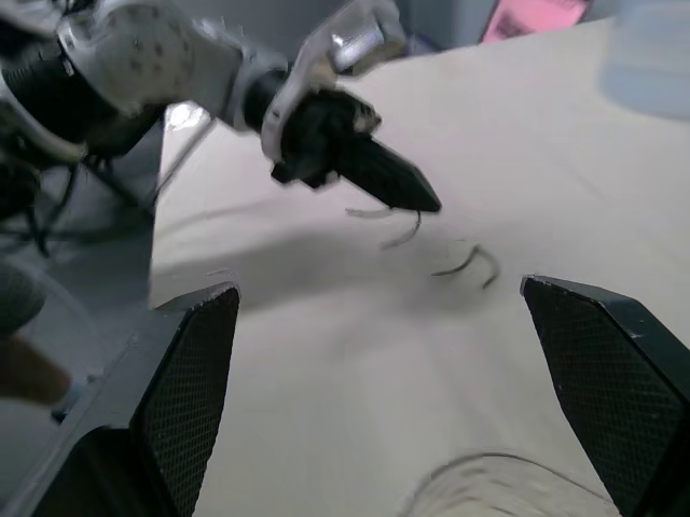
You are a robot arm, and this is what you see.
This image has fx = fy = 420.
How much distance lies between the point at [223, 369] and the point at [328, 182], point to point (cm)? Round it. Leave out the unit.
22
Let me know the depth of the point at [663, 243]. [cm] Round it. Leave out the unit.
32
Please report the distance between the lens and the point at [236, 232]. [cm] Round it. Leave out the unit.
39
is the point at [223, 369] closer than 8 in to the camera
yes
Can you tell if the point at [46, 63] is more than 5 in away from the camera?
yes
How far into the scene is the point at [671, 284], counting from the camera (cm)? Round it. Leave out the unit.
29
